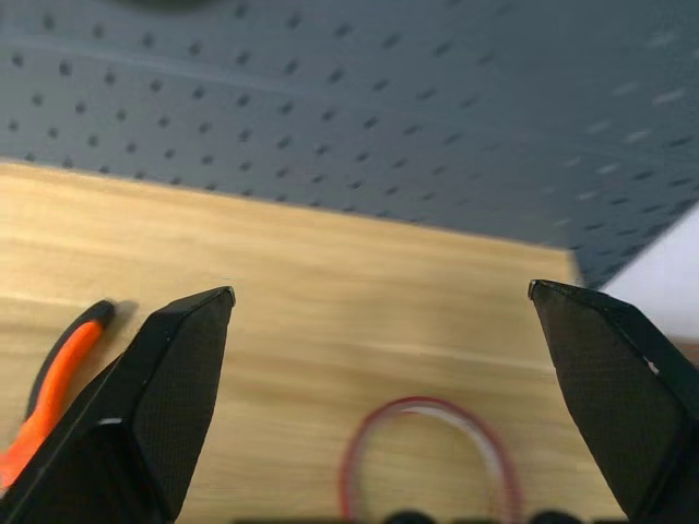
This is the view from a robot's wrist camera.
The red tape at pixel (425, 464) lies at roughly 0.21 metres from the camera.
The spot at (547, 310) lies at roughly 0.10 metres from the camera.
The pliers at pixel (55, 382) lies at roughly 0.19 metres from the camera.
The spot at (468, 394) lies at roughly 0.23 metres from the camera.
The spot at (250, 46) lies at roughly 0.21 metres from the camera.
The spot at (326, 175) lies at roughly 0.28 metres from the camera.
